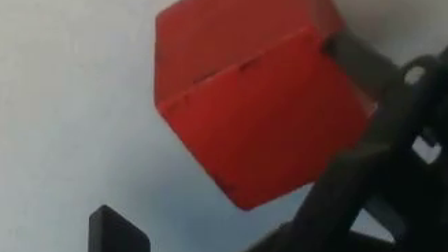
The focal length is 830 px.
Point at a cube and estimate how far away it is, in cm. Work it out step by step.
Pixel: (258, 71)
Opposite edges: (174, 132), (324, 44)
Size in the image = √((324 - 174)² + (132 - 44)²) = 174 px
Physical size ≈ 4.6 cm
Depth = focal length × physical size / size in the image = 830 × 4.6 / 174 = 21.9 cm
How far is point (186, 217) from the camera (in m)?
0.328
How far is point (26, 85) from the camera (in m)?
0.285
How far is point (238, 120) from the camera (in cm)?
22.7
